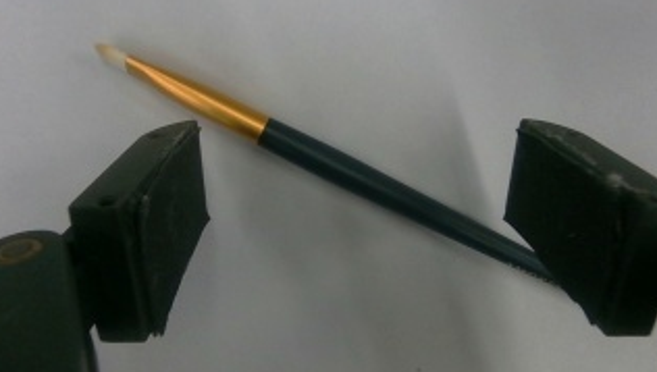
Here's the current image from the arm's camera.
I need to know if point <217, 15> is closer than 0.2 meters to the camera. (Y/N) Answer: Y
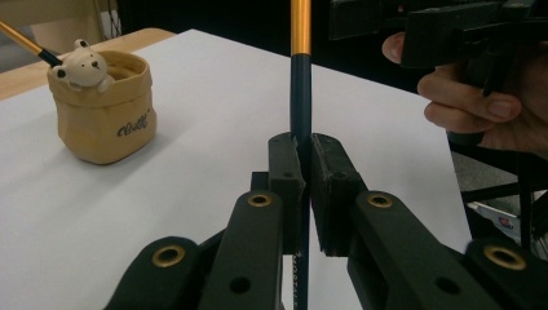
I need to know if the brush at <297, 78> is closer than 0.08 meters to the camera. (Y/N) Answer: N
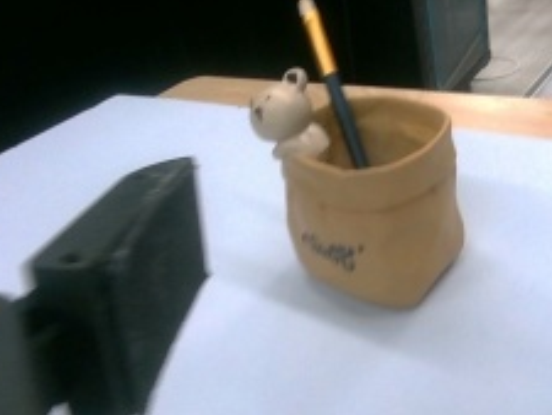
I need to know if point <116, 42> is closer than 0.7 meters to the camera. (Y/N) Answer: N
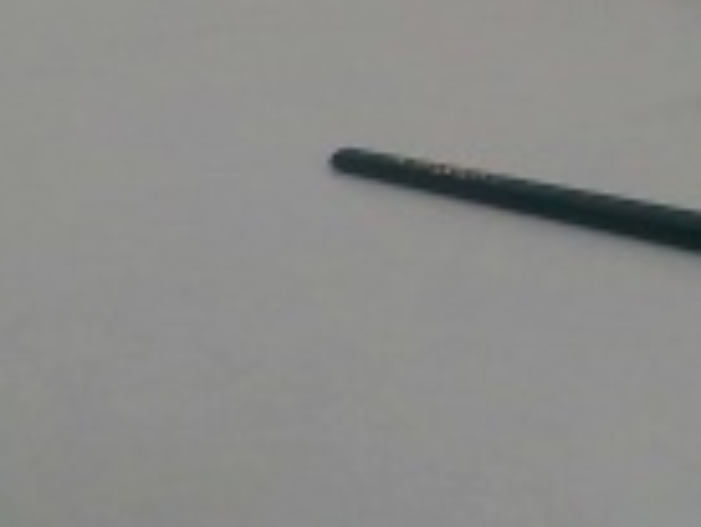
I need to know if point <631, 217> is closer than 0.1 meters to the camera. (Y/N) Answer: N
